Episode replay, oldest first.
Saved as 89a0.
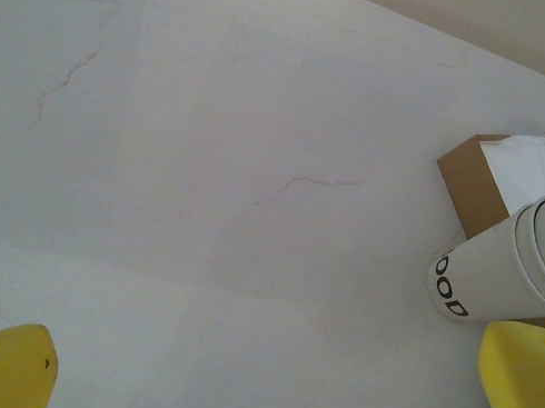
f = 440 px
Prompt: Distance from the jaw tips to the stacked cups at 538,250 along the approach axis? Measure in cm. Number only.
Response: 18.2

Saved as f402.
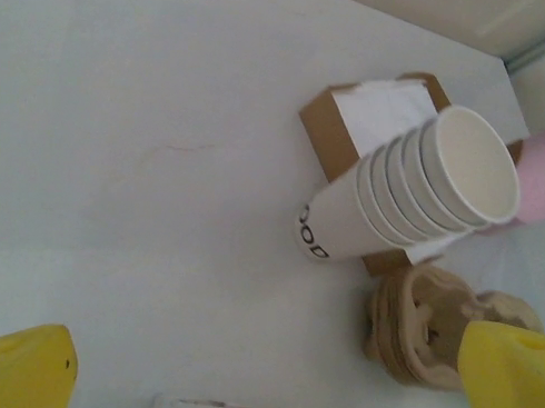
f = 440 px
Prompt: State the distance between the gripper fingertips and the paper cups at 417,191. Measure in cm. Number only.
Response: 23.8

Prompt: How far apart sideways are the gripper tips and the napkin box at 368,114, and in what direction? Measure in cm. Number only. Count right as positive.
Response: 11.9

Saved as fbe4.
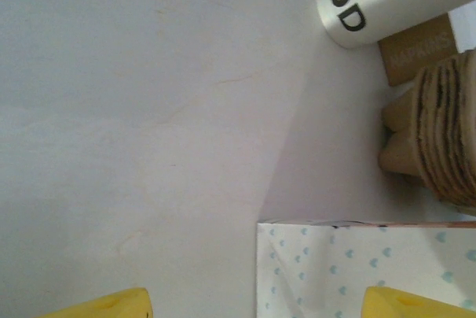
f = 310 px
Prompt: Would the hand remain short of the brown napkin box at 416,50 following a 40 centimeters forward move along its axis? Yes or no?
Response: no

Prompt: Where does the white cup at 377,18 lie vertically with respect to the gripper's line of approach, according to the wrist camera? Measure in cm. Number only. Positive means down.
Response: -8.5

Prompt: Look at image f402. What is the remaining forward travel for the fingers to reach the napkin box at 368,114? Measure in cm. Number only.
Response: 41.1

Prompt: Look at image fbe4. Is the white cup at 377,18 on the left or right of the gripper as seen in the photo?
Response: right

